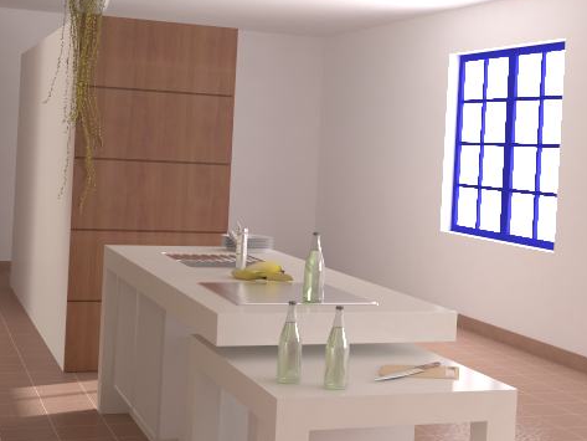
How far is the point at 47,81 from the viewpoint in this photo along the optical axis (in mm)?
7616

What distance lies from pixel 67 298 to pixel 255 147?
17.7ft

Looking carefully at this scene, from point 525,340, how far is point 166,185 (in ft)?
9.20

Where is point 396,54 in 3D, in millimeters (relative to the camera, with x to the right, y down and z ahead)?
(925, -1495, 9797)

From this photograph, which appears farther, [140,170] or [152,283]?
[140,170]

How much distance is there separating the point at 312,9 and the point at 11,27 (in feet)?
10.3

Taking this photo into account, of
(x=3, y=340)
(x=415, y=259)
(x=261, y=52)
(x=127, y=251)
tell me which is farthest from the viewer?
(x=261, y=52)

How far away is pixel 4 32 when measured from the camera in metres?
10.6

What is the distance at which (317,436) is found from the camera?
11.6ft

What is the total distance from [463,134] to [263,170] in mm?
3123

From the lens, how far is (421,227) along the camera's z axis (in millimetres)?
9226

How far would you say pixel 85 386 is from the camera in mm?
5955

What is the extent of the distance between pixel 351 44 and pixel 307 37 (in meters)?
0.83

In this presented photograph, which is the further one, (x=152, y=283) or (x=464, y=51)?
(x=464, y=51)

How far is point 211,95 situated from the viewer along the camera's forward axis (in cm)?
645

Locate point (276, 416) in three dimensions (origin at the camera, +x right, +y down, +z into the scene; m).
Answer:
(-0.04, 0.52, 2.98)

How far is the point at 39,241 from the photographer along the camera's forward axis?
774cm

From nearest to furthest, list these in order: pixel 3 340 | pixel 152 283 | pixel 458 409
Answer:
1. pixel 458 409
2. pixel 152 283
3. pixel 3 340

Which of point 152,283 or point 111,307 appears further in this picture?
point 111,307

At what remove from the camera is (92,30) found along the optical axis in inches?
244

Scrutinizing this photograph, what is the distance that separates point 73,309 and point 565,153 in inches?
129

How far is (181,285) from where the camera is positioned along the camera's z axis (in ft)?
13.3

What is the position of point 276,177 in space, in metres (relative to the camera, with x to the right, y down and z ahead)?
(-0.18, -0.46, 11.55)
